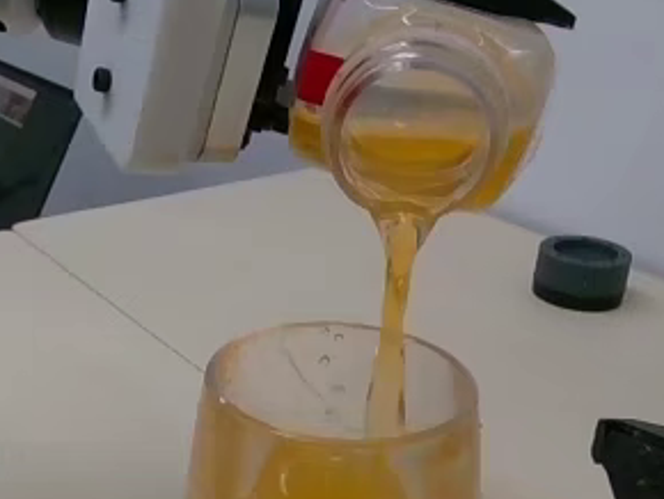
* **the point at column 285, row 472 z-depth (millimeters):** 175
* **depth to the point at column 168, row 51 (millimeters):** 185
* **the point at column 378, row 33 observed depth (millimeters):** 205
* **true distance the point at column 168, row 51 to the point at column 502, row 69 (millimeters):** 71
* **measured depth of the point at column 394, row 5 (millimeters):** 210
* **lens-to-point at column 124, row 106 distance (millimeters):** 193
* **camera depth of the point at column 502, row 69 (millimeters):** 204
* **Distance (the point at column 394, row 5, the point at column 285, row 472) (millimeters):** 106
